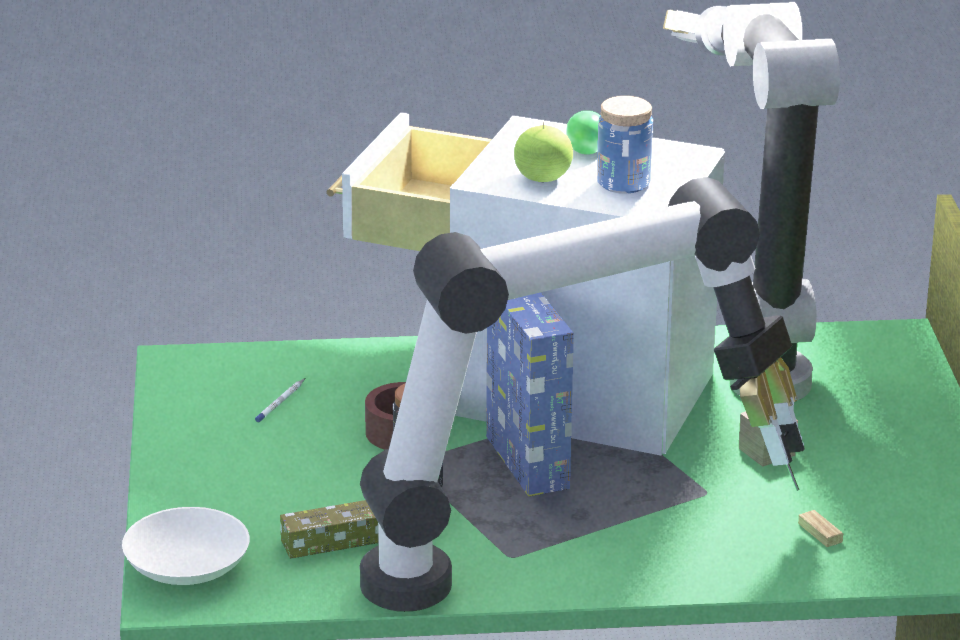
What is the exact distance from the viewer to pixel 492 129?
6081mm

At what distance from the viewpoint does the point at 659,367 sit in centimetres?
351.0

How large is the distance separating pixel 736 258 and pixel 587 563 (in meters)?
0.415

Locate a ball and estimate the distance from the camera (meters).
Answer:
(583, 132), 3.553 meters

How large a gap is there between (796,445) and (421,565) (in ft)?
1.665

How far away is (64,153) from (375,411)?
100.62 inches

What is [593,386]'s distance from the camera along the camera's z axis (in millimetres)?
3558

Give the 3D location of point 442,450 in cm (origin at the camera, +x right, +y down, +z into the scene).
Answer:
(-4.4, 15.2, 319.6)

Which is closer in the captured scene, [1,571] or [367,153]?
[367,153]

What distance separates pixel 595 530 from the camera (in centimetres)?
341.3

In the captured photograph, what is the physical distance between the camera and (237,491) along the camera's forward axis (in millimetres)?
3489

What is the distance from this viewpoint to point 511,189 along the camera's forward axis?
11.468 feet

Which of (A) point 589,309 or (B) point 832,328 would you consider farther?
(B) point 832,328

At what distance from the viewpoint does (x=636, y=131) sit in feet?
11.288

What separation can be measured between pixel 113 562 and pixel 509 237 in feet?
4.415

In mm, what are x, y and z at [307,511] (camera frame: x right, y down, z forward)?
(-213, 236, 3377)

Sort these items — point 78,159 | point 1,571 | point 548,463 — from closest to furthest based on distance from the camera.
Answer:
1. point 548,463
2. point 1,571
3. point 78,159

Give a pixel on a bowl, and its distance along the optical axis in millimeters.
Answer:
(186, 545), 3372 millimeters

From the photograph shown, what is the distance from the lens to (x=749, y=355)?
10.891 feet
